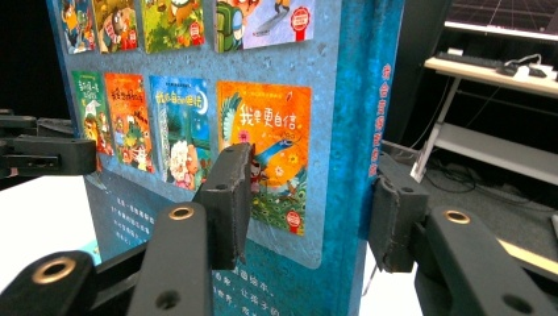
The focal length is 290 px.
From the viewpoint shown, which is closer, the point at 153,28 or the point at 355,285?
the point at 355,285

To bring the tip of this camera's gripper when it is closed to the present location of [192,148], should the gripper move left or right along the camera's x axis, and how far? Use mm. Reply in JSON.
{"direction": "left", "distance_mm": 48}

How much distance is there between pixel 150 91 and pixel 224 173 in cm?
8.8

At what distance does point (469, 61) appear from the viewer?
134.7 centimetres

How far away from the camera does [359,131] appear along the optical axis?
3.15 inches

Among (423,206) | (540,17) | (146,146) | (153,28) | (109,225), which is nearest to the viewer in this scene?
(423,206)

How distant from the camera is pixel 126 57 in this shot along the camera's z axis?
15.5 cm

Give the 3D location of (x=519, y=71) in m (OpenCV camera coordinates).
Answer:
(1.051, -0.375, 1.238)

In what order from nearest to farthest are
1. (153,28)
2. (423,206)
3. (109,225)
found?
1. (423,206)
2. (153,28)
3. (109,225)

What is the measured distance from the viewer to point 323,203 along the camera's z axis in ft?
0.297

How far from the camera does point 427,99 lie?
1.670 metres

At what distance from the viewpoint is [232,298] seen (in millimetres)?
144

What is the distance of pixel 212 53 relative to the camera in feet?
0.335

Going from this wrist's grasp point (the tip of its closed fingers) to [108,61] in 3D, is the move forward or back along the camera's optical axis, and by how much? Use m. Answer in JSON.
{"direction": "forward", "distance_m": 0.056}

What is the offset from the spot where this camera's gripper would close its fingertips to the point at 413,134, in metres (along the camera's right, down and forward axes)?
(0.856, -0.152, 1.706)

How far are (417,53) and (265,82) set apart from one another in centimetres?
161.2

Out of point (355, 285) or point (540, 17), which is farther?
point (540, 17)

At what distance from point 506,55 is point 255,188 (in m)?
1.878

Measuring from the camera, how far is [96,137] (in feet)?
0.642

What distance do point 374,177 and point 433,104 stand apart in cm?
185.8

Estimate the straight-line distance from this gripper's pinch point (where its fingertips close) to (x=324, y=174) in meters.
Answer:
0.025

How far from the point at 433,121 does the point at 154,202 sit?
74.14 inches

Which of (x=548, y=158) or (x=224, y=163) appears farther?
(x=548, y=158)

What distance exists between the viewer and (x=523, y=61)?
138.3 cm

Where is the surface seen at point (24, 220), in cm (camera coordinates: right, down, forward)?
(-32.0, 7.9, 35.8)

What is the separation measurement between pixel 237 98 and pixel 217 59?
16 mm

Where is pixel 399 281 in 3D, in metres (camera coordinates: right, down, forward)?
(0.143, 0.146, 0.336)
